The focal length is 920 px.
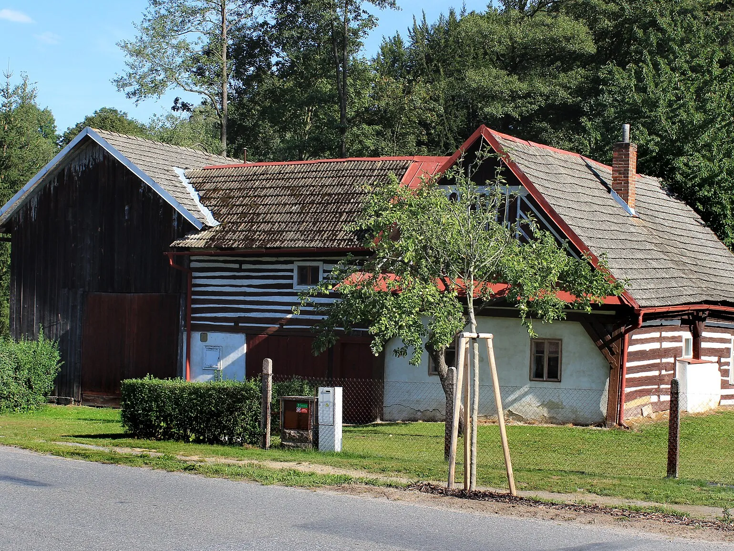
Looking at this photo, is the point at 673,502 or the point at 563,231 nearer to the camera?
the point at 673,502

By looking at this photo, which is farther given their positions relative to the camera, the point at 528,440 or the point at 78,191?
the point at 78,191

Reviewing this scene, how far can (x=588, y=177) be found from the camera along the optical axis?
26.6 meters

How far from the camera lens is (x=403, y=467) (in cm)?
1461

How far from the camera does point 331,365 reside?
24.8 meters

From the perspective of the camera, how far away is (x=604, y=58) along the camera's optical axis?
49.2 meters

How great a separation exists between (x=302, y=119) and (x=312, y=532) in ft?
144

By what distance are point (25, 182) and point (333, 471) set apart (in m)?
38.4

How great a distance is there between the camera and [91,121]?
60.6 meters

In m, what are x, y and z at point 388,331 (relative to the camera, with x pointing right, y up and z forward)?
(0.39, -0.98, 16.28)

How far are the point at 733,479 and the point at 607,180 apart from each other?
15178 millimetres

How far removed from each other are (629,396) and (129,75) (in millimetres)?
35680

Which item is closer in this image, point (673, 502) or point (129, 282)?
point (673, 502)

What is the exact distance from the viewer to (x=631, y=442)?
1879 cm

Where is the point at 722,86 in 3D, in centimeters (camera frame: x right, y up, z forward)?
(1310, 696, 3369)

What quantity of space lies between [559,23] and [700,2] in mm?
6881

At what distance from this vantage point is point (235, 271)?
26.3 meters

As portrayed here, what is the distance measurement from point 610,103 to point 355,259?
21306 millimetres

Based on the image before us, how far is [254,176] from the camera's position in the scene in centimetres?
2840

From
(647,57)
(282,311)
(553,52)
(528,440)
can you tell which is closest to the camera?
(528,440)

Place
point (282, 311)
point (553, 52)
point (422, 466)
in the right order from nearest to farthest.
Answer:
1. point (422, 466)
2. point (282, 311)
3. point (553, 52)

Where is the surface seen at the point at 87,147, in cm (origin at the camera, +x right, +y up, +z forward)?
(-866, 396, 2880)

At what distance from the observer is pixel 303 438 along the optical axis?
654 inches
